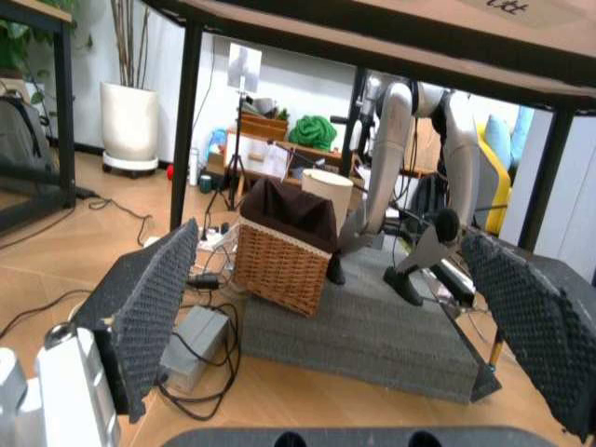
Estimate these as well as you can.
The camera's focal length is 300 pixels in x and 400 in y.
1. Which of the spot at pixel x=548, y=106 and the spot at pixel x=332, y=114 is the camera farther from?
The spot at pixel x=332, y=114.
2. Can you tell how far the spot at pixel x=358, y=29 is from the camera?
0.59 metres.
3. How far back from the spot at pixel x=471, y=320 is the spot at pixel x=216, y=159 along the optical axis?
0.87 metres.
